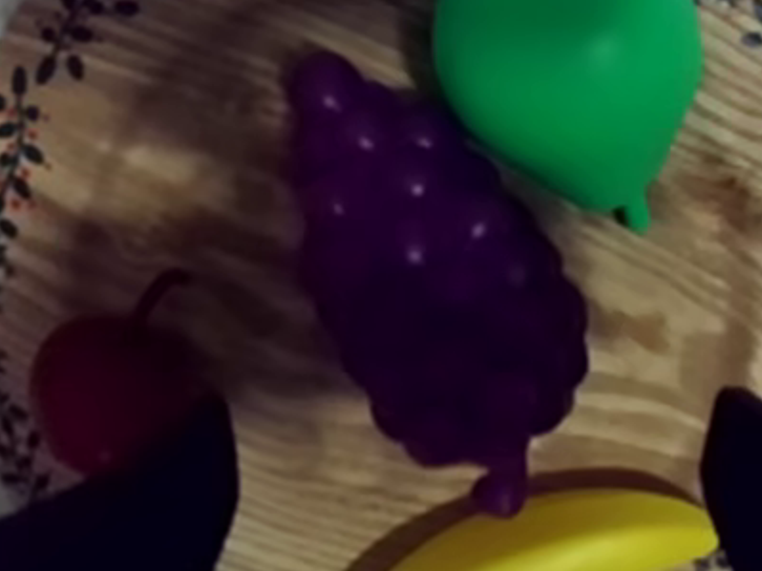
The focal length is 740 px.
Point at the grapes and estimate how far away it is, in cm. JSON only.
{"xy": [436, 275], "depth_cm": 17.8}
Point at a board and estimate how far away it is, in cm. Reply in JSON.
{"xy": [44, 170], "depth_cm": 20.6}
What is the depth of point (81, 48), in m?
0.20
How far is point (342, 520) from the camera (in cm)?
24.6
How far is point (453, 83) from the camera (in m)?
0.17
